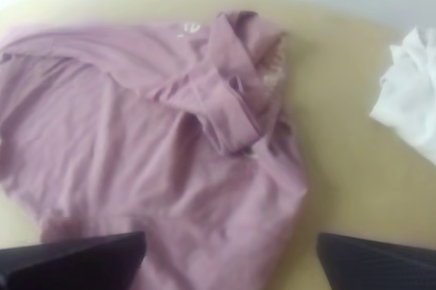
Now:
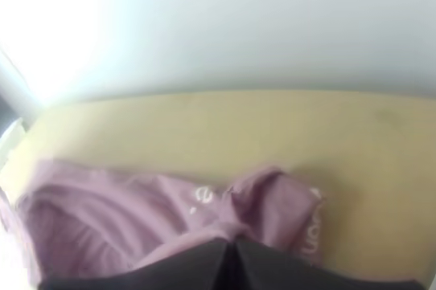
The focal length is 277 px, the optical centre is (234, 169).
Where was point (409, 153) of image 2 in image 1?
[351, 39]
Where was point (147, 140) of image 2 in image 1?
[131, 8]
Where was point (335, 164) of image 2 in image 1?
[294, 32]
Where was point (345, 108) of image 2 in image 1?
[303, 9]
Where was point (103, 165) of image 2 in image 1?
[83, 23]
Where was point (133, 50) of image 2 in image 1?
out of view
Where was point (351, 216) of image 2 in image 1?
[308, 57]
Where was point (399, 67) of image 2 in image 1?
[345, 7]
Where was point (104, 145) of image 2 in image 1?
[84, 13]
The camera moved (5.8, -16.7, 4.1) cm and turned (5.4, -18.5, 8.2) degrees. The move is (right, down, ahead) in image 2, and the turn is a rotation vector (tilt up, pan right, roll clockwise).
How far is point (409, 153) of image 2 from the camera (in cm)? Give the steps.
Same point in image 1: (351, 39)
Lens distortion: too large to triangulate
Depth by eye ~ 24.4 cm
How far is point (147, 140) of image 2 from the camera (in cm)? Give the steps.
Same point in image 1: (131, 8)
Lens distortion: too large to triangulate
Depth by eye ~ 39.6 cm
